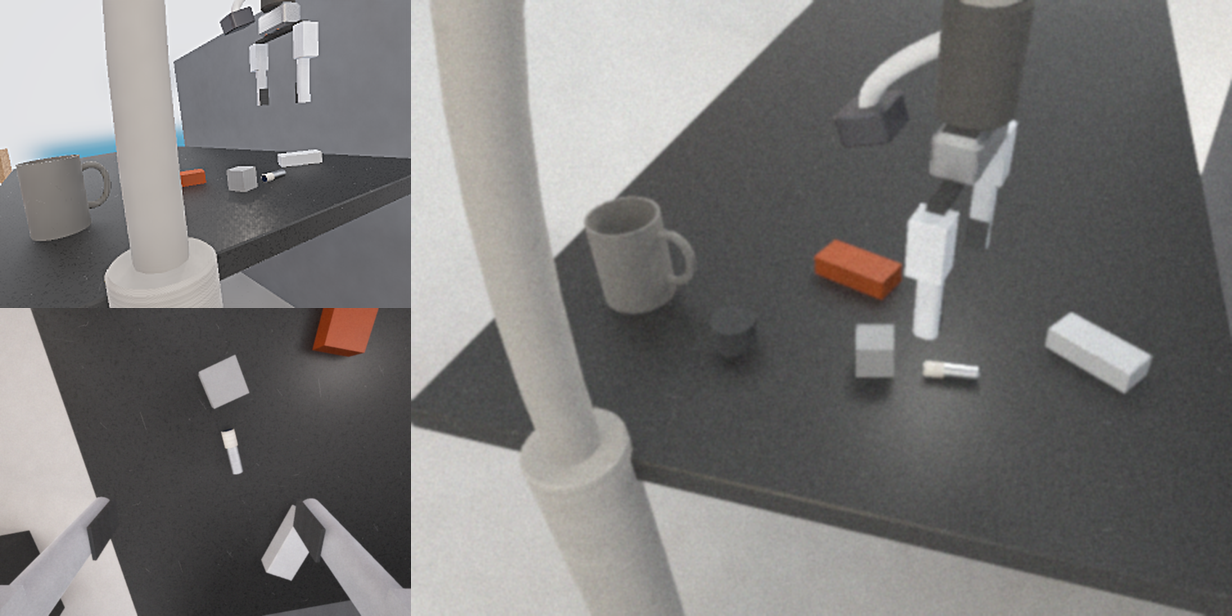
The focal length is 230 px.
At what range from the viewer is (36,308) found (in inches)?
8.48

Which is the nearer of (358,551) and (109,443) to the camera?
(358,551)

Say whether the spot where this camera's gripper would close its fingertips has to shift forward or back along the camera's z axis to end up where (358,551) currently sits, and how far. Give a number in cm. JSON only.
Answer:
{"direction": "back", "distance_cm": 4.4}

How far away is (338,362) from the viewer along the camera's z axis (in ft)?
0.785

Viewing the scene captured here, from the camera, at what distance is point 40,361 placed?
2.812 ft

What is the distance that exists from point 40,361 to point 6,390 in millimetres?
182

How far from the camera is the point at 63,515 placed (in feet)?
3.399

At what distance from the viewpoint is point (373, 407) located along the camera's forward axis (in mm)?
254

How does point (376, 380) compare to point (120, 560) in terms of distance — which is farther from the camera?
point (120, 560)

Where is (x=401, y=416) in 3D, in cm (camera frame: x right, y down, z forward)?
(22.4, -5.2, 25.8)

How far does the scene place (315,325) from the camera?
22.9cm

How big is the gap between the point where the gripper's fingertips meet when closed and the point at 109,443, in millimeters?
170

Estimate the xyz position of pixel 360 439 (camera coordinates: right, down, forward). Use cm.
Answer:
(18.1, -2.6, 26.4)

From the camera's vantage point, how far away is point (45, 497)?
1008 mm

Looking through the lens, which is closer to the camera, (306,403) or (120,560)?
(306,403)

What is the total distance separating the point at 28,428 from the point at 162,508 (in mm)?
950

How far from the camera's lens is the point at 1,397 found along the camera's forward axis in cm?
88.7

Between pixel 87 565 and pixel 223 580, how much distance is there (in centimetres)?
106.6

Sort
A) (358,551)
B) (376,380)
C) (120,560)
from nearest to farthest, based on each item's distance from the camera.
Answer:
1. (358,551)
2. (376,380)
3. (120,560)

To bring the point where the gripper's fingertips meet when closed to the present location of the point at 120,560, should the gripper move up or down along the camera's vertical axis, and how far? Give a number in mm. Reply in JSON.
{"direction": "down", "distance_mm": 100}

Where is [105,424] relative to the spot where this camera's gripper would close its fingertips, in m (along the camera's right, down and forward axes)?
(-0.110, -0.069, 0.116)

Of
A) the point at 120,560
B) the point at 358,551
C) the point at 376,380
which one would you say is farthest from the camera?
the point at 120,560

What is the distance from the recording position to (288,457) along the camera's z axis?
0.875 ft

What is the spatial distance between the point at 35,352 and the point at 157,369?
906 mm

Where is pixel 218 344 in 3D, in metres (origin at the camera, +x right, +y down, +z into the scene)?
(0.013, -0.120, 0.230)

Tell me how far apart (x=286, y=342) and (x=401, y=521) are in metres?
0.273

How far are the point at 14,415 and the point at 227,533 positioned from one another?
3.423ft
